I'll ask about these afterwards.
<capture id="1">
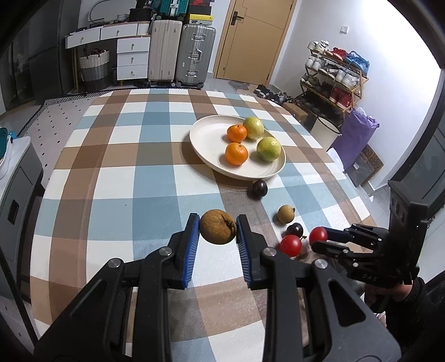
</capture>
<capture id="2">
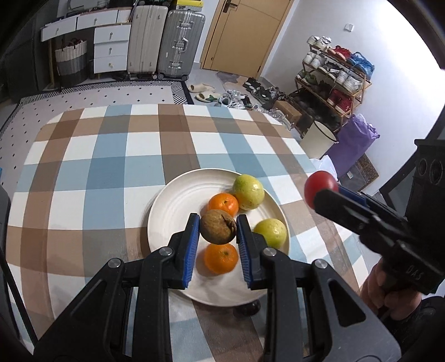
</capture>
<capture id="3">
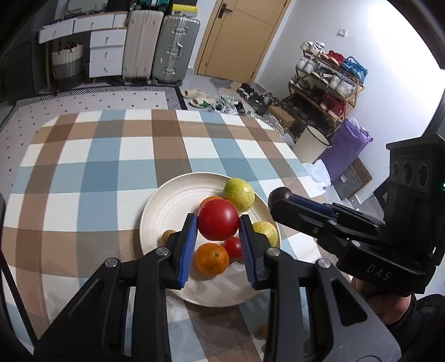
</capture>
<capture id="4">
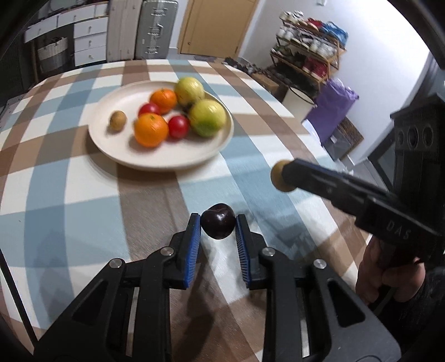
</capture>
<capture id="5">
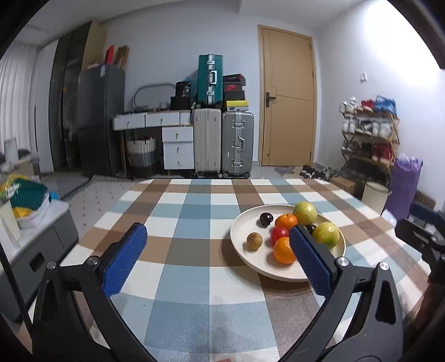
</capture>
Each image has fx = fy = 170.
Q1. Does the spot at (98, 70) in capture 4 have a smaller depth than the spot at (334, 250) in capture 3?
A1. No.

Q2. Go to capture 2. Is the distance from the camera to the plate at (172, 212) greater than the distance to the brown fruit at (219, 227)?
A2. Yes.

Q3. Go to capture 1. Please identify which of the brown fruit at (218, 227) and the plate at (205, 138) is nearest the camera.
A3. The brown fruit.

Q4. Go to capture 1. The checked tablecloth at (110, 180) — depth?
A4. 23.1 cm.

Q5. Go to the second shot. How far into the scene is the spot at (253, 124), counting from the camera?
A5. 45.2 cm.

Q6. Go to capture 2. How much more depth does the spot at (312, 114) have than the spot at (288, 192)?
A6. 100.6 cm.

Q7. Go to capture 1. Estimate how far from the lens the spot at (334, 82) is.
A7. 113.8 cm.

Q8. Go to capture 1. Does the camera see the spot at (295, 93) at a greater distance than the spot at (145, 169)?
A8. Yes.

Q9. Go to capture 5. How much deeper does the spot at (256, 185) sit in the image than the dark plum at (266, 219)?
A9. 22.2 cm.

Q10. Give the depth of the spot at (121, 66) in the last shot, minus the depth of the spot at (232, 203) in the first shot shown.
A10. 150.5 cm.

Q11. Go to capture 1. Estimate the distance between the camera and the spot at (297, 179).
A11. 33.3 cm.

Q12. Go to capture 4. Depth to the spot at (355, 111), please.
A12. 104.2 cm.

